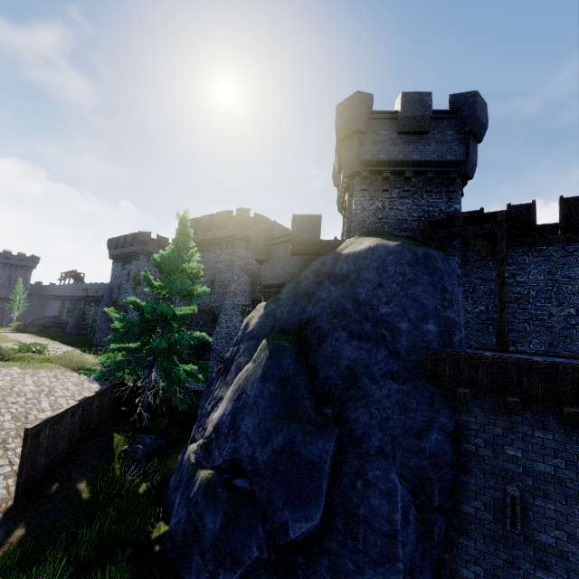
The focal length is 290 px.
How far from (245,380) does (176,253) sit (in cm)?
807

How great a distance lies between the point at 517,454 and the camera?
6945mm

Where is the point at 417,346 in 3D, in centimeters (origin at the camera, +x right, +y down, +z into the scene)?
(383, 169, 867)

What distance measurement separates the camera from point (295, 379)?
350 inches

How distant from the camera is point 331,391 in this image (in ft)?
28.9

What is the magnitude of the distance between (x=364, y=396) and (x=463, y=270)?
31.4ft

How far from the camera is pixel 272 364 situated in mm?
9219

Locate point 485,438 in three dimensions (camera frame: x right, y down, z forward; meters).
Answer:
(4.96, 3.77, 7.34)

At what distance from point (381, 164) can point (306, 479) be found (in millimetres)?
13052

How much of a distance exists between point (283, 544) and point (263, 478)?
1.42m

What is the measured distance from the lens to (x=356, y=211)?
1397 centimetres

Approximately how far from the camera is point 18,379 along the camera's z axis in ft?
46.4

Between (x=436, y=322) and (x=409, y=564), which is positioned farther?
(x=436, y=322)

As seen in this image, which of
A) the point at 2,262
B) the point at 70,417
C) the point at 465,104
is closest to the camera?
the point at 70,417

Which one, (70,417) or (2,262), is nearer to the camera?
(70,417)

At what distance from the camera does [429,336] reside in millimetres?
8750

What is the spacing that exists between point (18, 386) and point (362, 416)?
15.5m

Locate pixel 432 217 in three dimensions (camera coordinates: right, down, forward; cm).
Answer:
(671, -337, 1355)

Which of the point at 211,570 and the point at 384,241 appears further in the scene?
the point at 384,241

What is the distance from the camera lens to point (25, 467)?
8.00m

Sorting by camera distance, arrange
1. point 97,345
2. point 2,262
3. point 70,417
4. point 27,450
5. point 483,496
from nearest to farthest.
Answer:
point 483,496
point 27,450
point 70,417
point 97,345
point 2,262

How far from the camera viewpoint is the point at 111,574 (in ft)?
23.0

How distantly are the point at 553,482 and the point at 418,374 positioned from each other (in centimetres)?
344
